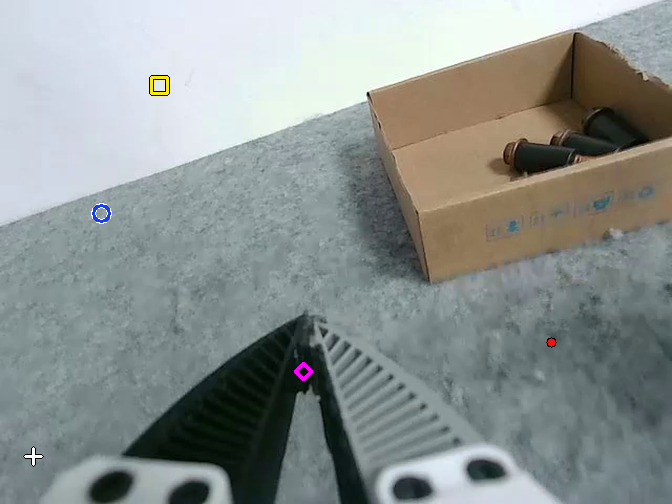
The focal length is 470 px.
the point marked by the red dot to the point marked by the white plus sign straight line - 10.4 inches
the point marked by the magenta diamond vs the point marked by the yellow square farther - The point marked by the yellow square
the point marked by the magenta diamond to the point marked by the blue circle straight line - 14.2 inches
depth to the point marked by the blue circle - 16.4 inches
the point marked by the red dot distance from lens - 8.4 inches
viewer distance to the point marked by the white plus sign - 9.6 inches
